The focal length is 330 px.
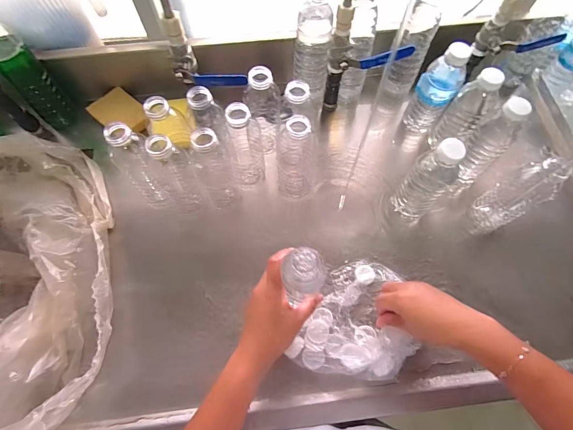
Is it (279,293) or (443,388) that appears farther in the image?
(443,388)

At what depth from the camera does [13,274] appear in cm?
63.7

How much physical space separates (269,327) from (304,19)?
46.1 cm

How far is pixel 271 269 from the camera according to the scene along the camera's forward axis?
0.41 metres

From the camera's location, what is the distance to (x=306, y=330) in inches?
18.80

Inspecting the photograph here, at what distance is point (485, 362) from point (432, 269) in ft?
0.58

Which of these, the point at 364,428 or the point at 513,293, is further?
the point at 513,293

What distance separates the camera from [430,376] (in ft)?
1.55

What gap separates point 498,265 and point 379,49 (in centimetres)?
42.8

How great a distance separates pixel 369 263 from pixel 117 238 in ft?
1.37

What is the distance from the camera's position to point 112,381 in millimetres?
491

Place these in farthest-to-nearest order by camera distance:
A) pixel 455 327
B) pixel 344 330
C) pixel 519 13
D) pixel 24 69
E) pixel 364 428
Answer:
pixel 519 13 → pixel 24 69 → pixel 344 330 → pixel 364 428 → pixel 455 327

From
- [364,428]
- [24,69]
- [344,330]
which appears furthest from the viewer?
[24,69]

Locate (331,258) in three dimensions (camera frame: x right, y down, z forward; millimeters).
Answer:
(74, 72, 544)

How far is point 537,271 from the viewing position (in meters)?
0.53

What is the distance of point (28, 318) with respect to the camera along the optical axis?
462mm

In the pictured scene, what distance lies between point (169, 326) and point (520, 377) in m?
0.46

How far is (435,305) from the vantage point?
404 mm

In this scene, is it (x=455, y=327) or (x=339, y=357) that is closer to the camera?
(x=455, y=327)

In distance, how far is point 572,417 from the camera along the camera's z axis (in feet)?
1.06

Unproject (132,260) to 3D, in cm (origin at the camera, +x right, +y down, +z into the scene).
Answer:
(-25.3, 7.4, 54.7)

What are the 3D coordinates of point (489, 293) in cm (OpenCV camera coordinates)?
(32.1, 12.4, 52.5)

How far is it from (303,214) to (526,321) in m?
0.38
